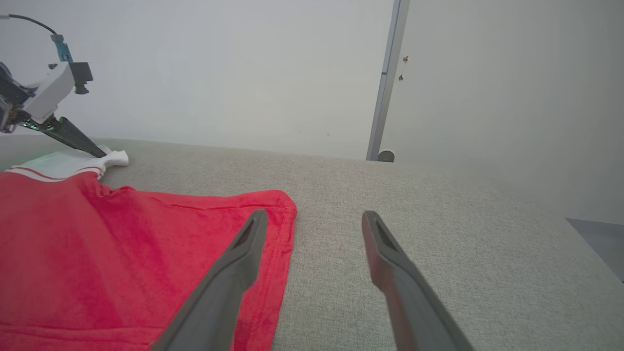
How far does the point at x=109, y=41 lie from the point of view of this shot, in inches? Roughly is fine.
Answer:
roughly 18 inches
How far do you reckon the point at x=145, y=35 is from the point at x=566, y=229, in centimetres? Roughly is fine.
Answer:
roughly 73 centimetres
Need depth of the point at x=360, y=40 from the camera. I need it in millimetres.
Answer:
roughly 436 millimetres
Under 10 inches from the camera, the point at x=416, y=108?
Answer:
nope
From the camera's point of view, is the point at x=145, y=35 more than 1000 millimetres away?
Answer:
nope
